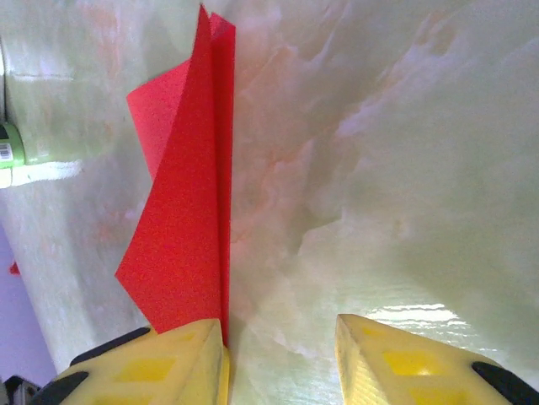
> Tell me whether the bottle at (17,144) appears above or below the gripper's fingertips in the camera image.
above
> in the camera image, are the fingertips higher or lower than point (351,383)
higher
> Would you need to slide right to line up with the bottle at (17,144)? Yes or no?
no
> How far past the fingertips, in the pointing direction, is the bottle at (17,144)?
about 28.6 centimetres
